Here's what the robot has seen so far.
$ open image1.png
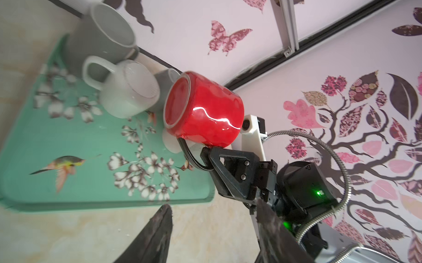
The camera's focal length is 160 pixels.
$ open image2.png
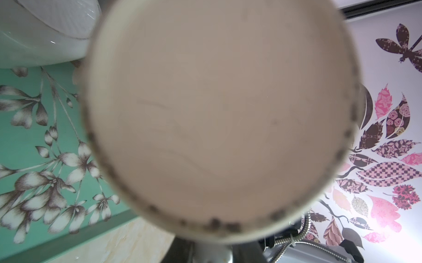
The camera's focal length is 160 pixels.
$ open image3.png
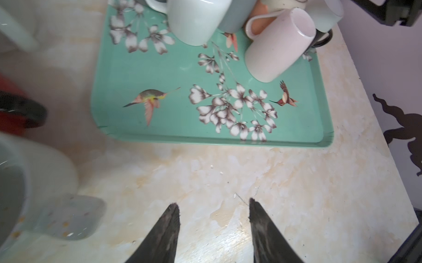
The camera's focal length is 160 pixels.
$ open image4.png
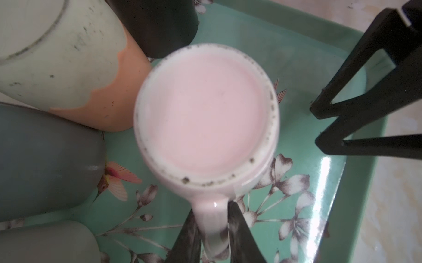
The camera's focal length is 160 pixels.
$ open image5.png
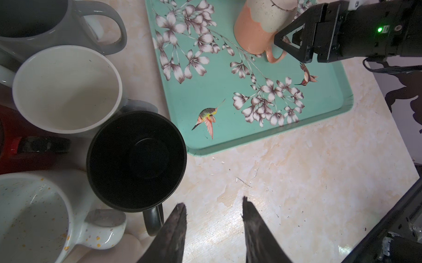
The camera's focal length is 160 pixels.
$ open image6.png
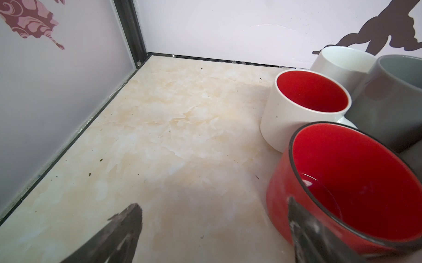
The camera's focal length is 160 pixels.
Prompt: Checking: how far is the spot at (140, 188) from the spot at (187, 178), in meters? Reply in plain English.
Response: Around 0.055 m.

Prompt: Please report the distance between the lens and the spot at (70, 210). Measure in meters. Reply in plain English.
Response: 0.171 m or so.

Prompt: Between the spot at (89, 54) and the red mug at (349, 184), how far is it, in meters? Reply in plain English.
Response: 0.436 m

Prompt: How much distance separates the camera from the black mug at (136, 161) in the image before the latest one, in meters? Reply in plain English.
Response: Close to 0.239 m.

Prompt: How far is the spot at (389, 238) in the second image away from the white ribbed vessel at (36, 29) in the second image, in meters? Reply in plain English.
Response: Close to 1.016 m.

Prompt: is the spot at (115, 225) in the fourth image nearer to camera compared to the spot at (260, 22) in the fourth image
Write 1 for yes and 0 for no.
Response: 1

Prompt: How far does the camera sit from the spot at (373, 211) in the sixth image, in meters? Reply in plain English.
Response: The camera is 0.132 m from the spot at (373, 211) in the sixth image.

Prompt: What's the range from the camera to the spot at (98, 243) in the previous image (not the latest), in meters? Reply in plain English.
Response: Depth: 0.144 m.

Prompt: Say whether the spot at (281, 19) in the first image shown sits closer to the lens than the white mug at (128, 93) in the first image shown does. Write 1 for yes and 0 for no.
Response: 0

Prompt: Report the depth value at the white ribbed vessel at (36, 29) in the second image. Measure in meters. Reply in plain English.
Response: The camera is 0.102 m from the white ribbed vessel at (36, 29) in the second image.

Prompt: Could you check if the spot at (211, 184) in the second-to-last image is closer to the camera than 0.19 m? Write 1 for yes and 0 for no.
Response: 0

